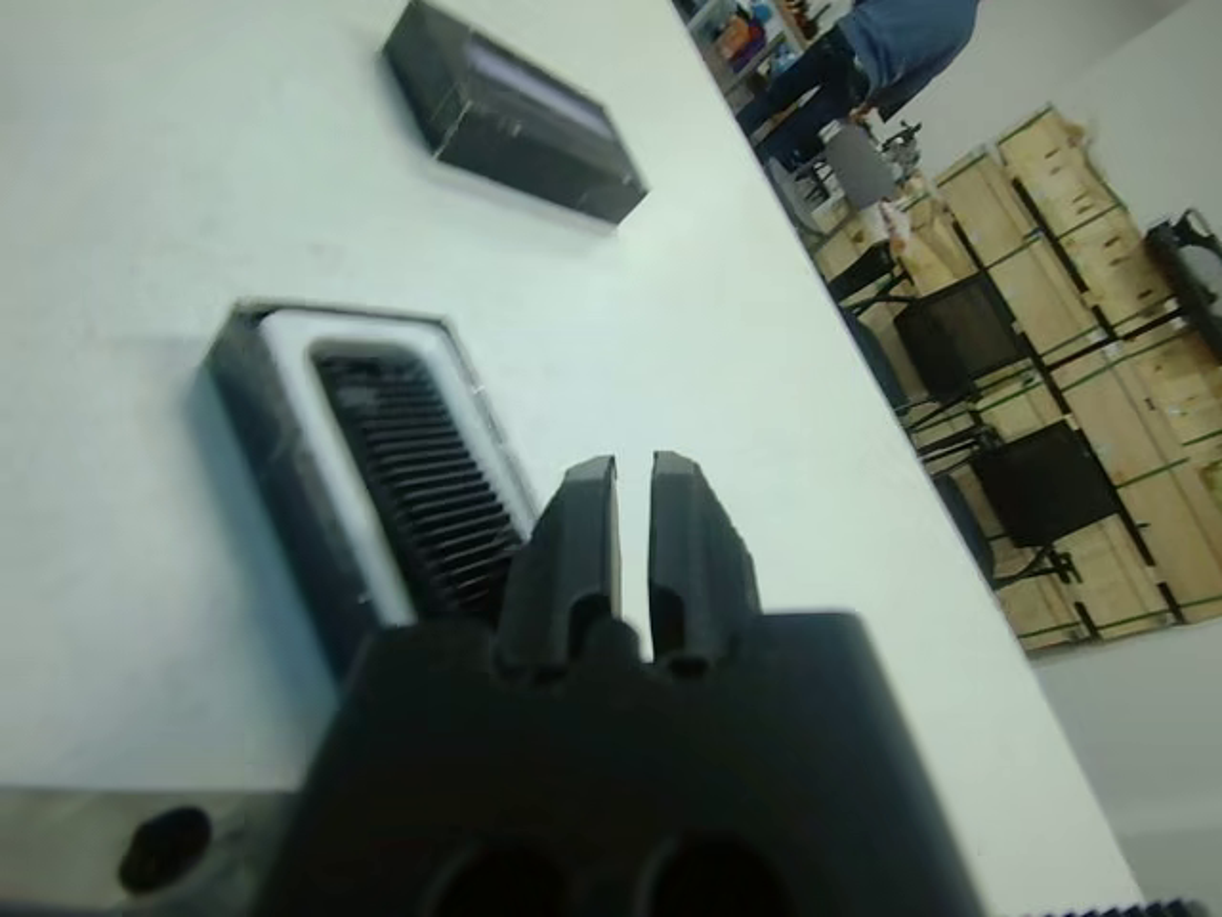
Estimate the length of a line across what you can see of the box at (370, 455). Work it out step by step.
Physical span ≈ 5.1 cm
Edge pixels: (264, 504), (487, 403)
Span in the image = √((487 − 264)² + (504 − 403)²) = 245 px
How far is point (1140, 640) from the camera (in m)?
2.16
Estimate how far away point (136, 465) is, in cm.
10.2
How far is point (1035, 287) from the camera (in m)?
2.57
